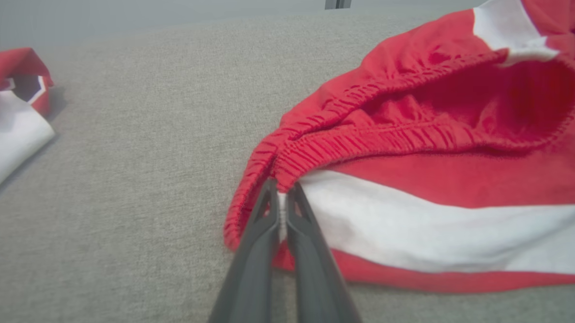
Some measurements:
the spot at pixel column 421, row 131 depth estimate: 12.0 cm.
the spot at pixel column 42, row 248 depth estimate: 10.3 cm.
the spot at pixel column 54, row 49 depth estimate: 23.7 cm.
